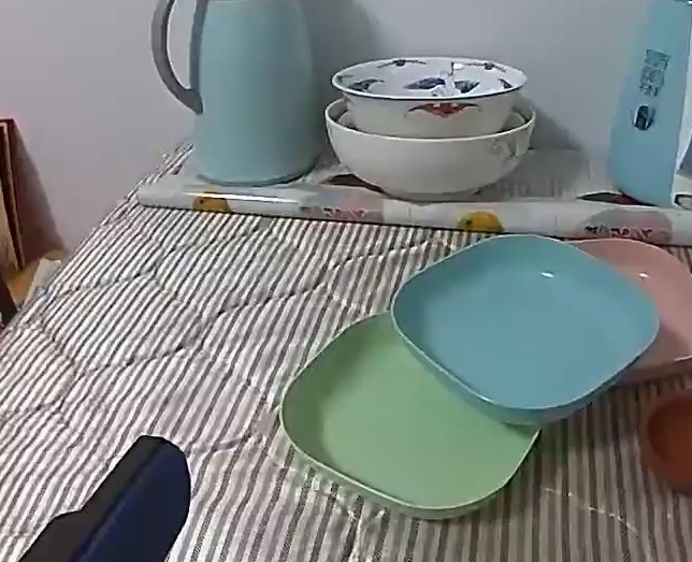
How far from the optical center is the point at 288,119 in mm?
628

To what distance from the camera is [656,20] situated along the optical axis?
1.652 feet

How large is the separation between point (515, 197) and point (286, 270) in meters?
0.228

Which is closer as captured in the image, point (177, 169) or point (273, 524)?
point (273, 524)

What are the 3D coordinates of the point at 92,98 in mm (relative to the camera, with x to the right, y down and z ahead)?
(-333, -227, 785)

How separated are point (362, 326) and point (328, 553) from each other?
6.16 inches

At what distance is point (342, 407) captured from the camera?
1.316 ft

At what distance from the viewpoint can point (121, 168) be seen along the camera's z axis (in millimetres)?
835

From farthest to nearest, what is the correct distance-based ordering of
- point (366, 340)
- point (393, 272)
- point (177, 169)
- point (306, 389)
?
1. point (177, 169)
2. point (393, 272)
3. point (366, 340)
4. point (306, 389)

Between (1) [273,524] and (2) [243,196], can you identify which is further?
(2) [243,196]

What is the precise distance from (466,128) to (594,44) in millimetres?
215

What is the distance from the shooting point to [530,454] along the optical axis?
0.364 metres

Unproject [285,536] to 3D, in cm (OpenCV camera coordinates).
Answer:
(-3.6, 13.4, 33.1)

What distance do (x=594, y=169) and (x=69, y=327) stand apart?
52.2cm

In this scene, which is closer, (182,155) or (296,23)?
(296,23)

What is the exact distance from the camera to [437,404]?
393mm

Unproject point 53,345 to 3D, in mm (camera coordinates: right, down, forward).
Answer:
(-229, 51, 477)

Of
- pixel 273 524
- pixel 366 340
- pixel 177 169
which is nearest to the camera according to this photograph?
pixel 273 524

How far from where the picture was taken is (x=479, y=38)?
0.651 m

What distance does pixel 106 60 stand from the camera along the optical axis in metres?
0.753

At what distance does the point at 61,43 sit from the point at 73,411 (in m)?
0.536

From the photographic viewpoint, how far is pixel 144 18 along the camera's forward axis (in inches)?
28.03

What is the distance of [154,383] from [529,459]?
0.250 metres
